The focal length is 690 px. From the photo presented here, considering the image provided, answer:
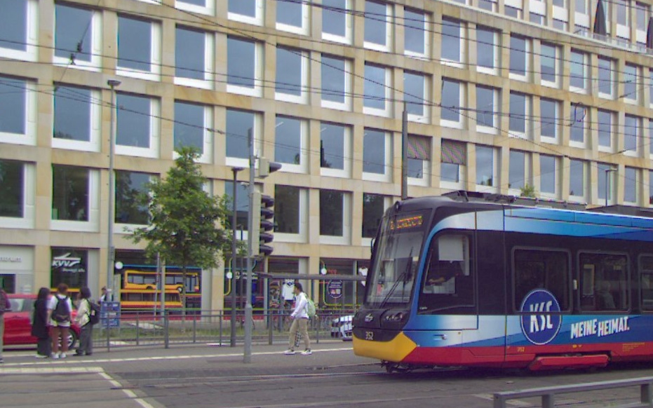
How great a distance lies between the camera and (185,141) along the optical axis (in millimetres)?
29811

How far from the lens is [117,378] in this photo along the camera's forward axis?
12.1 meters

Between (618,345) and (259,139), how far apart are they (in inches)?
1060

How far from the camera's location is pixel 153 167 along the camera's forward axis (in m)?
35.5

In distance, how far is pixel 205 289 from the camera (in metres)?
36.2

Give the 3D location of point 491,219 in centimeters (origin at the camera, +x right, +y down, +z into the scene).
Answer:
(314, 27, 1300)

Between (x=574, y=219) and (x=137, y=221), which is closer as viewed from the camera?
(x=574, y=219)

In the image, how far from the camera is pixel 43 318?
16.3 metres

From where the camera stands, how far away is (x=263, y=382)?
11.7 metres

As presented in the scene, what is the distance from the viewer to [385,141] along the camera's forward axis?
137 feet

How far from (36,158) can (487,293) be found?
26.5 m

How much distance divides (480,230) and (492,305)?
1.39m

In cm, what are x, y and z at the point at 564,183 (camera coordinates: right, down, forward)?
(1655, -143, 4727)

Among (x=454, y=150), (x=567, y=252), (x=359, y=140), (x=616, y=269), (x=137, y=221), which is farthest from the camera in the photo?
(x=454, y=150)

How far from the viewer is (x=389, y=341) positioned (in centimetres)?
1257

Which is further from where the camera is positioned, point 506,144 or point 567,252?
point 506,144

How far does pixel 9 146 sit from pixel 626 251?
28.0 m

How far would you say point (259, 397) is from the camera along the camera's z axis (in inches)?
390

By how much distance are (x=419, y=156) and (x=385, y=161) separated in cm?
257

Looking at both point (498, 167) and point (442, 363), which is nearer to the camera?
point (442, 363)

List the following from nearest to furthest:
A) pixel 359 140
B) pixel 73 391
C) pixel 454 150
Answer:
pixel 73 391, pixel 359 140, pixel 454 150

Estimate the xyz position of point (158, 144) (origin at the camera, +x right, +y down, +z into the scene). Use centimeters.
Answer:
(-833, -280, 3586)

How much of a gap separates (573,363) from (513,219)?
3256 mm
